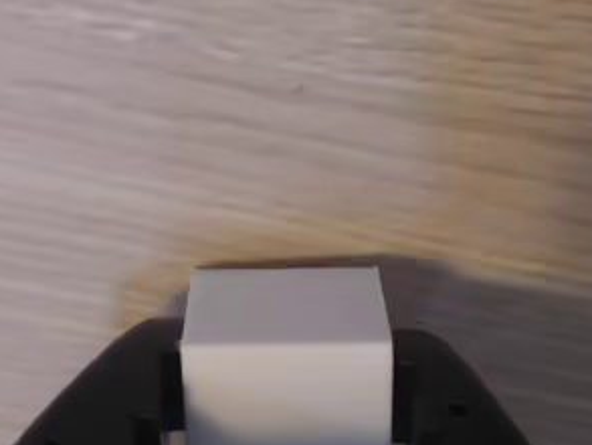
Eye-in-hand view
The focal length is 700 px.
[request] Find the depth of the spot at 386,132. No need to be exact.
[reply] About 12 cm
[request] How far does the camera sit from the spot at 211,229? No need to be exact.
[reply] About 12 cm
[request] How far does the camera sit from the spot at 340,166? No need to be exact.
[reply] About 12 cm
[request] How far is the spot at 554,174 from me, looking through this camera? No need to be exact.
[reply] About 12 cm
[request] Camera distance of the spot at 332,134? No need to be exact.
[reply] About 12 cm
